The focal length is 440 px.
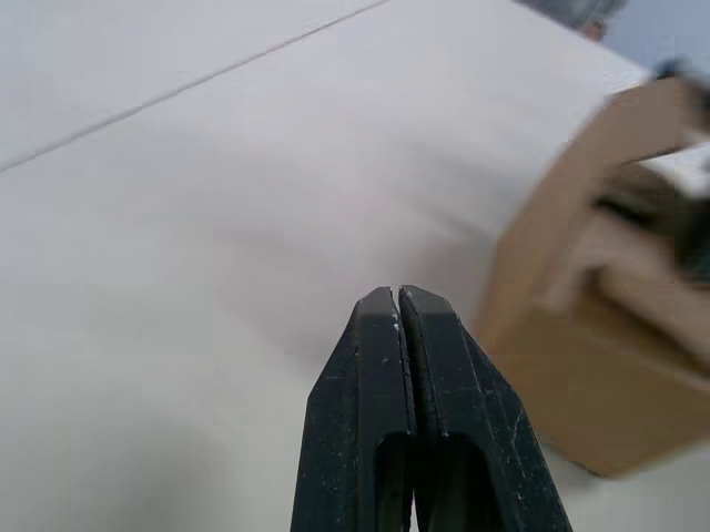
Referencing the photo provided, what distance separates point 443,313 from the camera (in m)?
0.077

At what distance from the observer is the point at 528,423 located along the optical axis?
6.1cm

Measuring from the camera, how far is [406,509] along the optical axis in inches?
2.44

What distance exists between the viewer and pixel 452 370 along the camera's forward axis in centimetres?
6.6

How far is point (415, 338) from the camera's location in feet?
0.240

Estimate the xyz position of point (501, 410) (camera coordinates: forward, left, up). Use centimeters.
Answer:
(6.2, -2.1, -2.1)

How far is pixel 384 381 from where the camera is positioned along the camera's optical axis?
0.206ft

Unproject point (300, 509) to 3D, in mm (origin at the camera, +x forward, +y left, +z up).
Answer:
(53, 7, -30)

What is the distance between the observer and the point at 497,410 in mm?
61

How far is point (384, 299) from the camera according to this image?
0.269ft

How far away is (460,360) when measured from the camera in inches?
2.65

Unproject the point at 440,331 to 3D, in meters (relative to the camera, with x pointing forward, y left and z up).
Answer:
(0.072, -0.014, -0.011)
